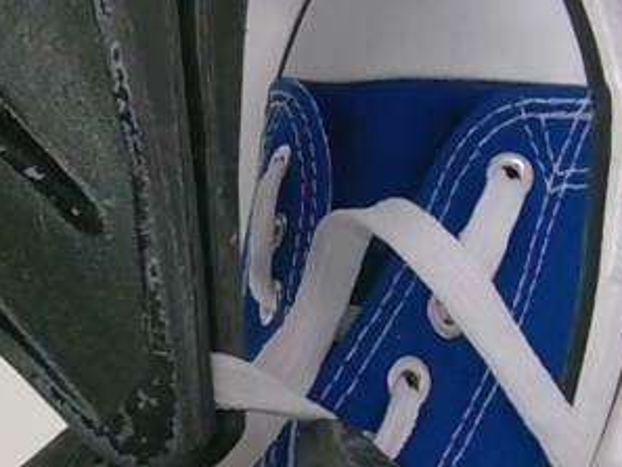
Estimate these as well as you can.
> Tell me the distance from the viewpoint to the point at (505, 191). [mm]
190 mm
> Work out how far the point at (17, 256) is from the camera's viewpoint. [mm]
122 mm
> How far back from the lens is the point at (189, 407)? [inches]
5 in
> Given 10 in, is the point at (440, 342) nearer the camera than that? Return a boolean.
True
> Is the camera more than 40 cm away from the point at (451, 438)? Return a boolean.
False
